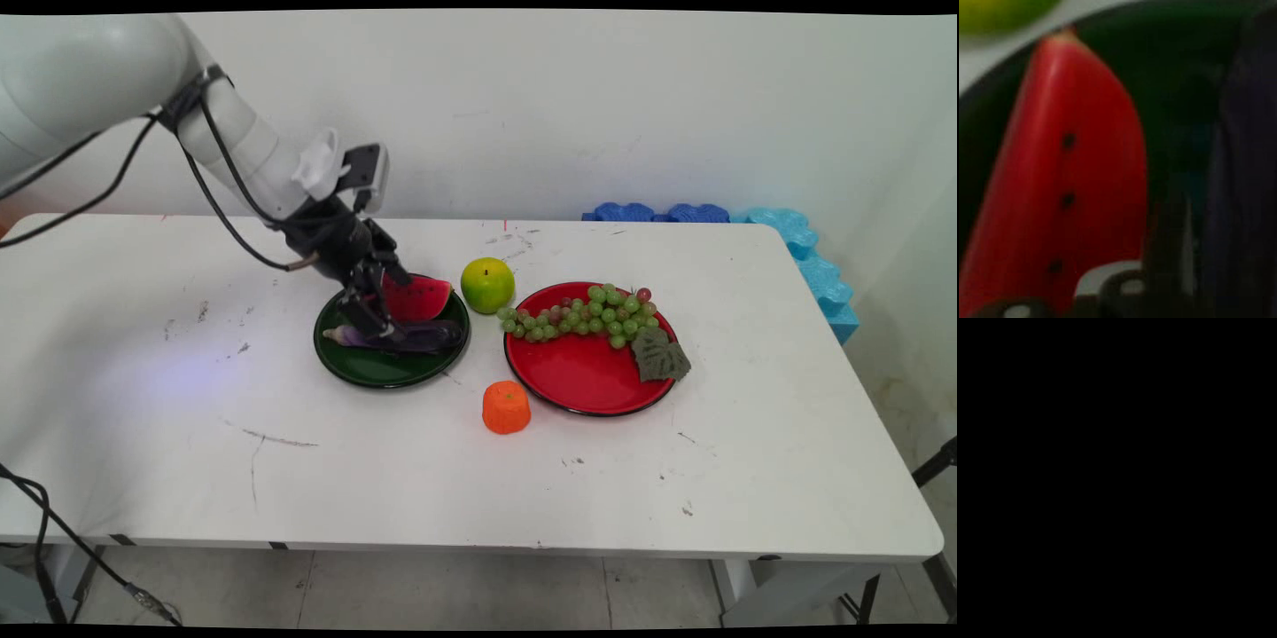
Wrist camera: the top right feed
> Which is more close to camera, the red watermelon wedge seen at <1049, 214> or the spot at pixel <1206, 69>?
red watermelon wedge seen at <1049, 214>
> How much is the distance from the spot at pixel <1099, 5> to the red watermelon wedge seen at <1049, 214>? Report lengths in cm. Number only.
10.8
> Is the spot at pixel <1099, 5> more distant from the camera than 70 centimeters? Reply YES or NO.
NO
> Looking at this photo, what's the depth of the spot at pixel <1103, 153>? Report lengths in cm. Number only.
25.4
